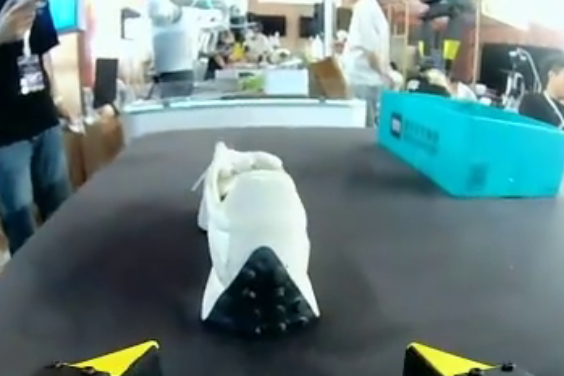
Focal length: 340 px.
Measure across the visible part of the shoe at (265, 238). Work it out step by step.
True size ≈ 7.2 cm
Opposite edges: (208, 240), (308, 237)
Size in pixels = √((308 - 208)² + (240 - 237)²) = 100 px
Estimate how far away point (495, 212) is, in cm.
47.0
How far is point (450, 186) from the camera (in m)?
0.525
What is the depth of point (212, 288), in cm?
26.4
